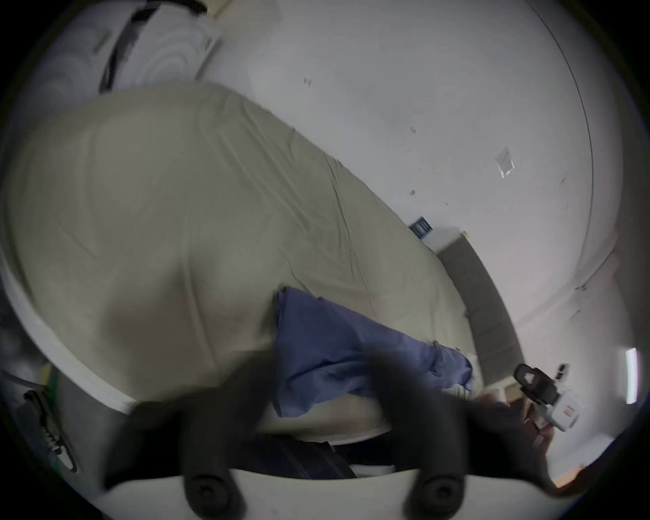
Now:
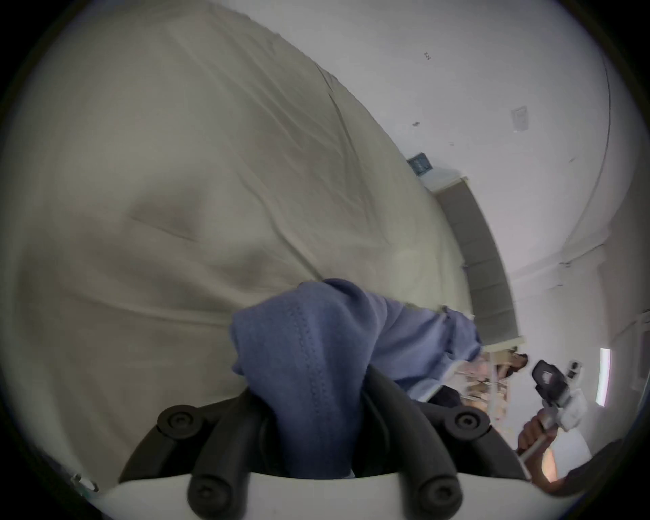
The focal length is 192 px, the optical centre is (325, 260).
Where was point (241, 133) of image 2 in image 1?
[277, 224]
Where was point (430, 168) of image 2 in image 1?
[430, 229]
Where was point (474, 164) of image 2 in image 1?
[470, 218]
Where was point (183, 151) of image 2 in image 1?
[252, 233]
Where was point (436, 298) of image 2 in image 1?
[426, 334]
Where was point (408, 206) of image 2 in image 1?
[397, 264]
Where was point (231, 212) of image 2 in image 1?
[275, 264]
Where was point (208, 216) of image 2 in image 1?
[265, 264]
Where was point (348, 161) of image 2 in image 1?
[342, 236]
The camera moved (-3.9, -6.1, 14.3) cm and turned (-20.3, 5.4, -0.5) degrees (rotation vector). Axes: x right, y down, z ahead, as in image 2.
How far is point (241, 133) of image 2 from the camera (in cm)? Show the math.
In image 1: (277, 224)
Lens distortion: too large to triangulate
Estimated depth ≈ 14.0 cm
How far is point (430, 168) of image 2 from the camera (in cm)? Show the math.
In image 1: (430, 229)
Lens distortion: too large to triangulate
Estimated depth ≈ 117.3 cm
